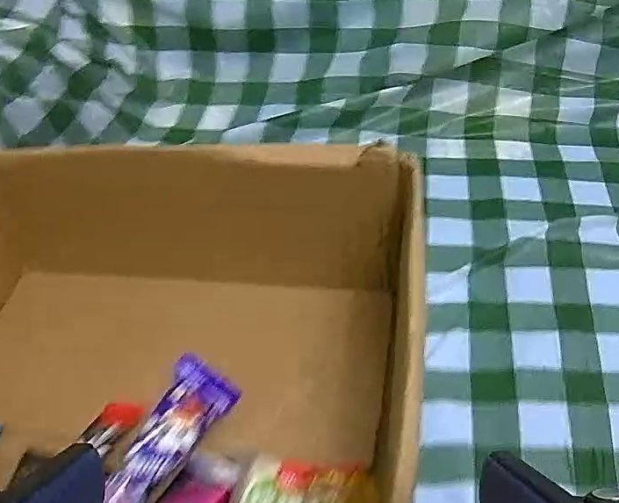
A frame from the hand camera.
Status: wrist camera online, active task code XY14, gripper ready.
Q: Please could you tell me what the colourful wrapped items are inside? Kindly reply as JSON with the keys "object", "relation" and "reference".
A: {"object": "wrapped items", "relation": "in", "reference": "cardboard box"}
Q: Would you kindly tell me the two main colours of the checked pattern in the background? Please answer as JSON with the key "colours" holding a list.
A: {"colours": ["green", "white"]}
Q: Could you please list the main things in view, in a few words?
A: Cardboard box, wrapped snacks, checked cloth, gripper tips
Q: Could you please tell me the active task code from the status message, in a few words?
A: XY14
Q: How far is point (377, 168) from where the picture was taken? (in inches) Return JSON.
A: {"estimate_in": 13.7}
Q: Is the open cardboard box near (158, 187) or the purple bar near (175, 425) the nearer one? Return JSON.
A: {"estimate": "purple bar"}
